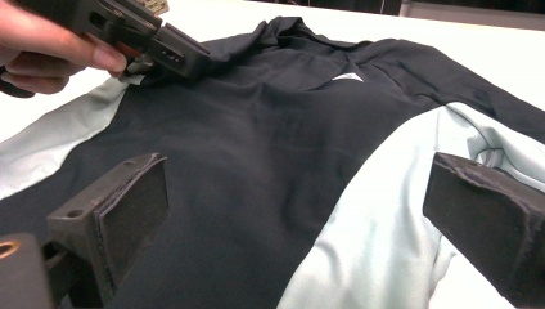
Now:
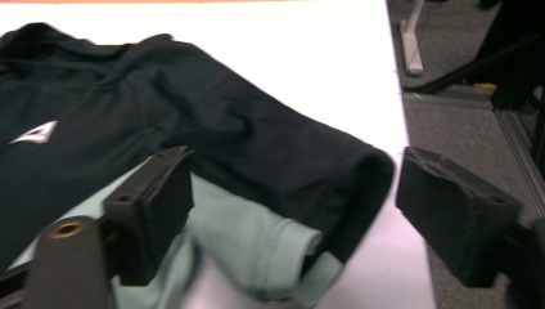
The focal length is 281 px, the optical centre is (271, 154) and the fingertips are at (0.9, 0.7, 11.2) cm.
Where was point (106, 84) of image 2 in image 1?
[356, 63]
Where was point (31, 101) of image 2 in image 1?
[308, 64]
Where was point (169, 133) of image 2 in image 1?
[435, 99]
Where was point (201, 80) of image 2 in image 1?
[442, 72]
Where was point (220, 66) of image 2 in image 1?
[459, 65]
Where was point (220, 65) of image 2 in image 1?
[459, 64]
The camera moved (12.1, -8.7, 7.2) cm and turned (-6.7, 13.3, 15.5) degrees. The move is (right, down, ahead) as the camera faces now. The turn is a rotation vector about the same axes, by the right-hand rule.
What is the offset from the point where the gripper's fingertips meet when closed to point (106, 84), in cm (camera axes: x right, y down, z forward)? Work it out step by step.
Match in image 1: (356, 63)
Lens distortion: small
With the camera's turn undone = (356, 63) rotated by (6.7, -13.3, -15.5) degrees = (260, 18)
Shift in x = 260 - 106 = 154 px
Pixels from centre = 260 - 271 = -11 px
Depth = (focal length * move right - pixels from centre * move ahead) / shift = (281 * 12.1 - (-11) * 7.2) / 154 = (3400.1 - (-79.2)) / 154 = 3479.3 / 154 = 22.6 cm
Right of the camera: about -13.5 cm
Down from the camera: about -5.7 cm
From the fingertips = (right, down, depth) - fingertips = (-13.5, -5.7, 22.6) - (0.9, 0.7, 11.2) = (-14.4, -6.4, 11.4) cm
Between the fingers? no
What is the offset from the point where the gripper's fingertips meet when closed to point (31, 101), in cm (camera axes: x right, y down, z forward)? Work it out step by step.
Match in image 1: (308, 64)
Lens distortion: small
With the camera's turn undone = (308, 64) rotated by (6.7, -13.3, -15.5) degrees = (212, 28)
Shift in x = 212 - 31 = 181 px
Pixels from centre = 212 - 271 = -59 px
Depth = (focal length * move right - pixels from centre * move ahead) / shift = (281 * 12.1 - (-59) * 7.2) / 181 = (3400.1 - (-424.8)) / 181 = 3824.9 / 181 = 21.1 cm
Right of the camera: about -18.3 cm
Down from the camera: about -4.1 cm
From the fingertips = (right, down, depth) - fingertips = (-18.3, -4.1, 21.1) - (0.9, 0.7, 11.2) = (-19.2, -4.8, 9.9) cm
Between the fingers? no
